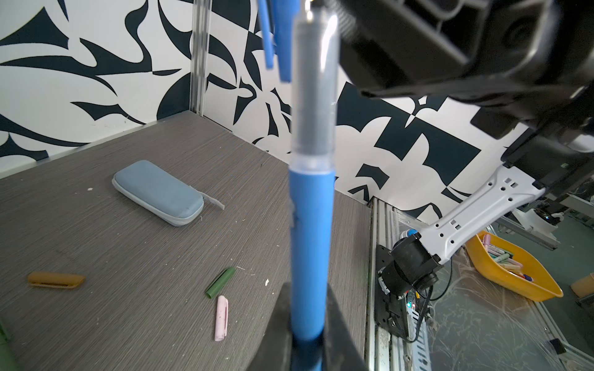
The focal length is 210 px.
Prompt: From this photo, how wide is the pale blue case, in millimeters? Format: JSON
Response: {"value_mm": 81}

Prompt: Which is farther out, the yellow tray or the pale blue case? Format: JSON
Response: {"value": "yellow tray"}

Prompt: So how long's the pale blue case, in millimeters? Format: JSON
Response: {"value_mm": 178}

